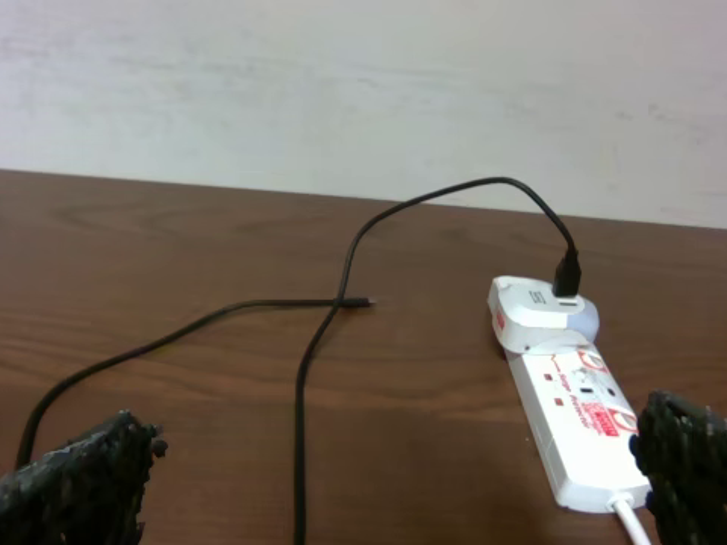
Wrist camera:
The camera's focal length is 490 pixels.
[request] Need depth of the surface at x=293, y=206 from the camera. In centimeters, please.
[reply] 57.8 centimeters.
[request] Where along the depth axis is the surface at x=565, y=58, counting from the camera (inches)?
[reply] 20.4 inches.
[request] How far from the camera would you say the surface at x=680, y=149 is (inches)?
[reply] 21.8 inches.
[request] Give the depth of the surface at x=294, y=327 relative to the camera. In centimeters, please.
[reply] 38.7 centimeters.
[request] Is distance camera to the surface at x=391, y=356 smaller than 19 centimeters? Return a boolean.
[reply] False
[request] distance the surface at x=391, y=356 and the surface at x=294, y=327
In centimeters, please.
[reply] 8.1 centimeters.
